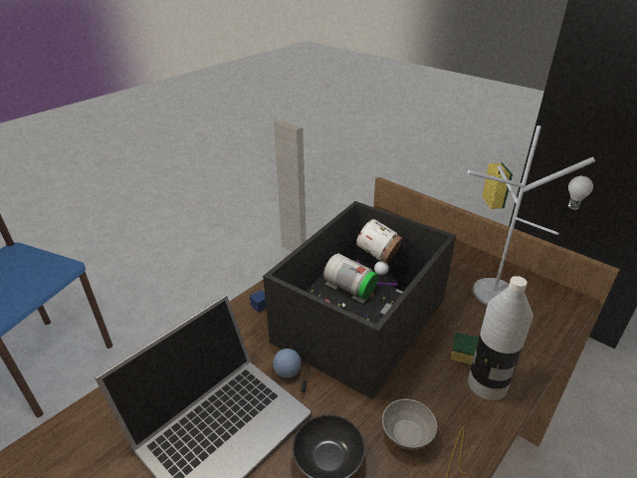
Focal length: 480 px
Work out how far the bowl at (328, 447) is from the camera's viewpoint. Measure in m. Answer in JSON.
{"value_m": 0.97}
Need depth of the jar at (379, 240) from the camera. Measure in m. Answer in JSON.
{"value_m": 1.21}
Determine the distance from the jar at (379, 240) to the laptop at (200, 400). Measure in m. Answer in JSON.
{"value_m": 0.57}
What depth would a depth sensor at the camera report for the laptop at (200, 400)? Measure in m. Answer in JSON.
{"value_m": 1.06}
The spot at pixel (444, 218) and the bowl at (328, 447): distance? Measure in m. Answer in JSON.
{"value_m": 0.87}
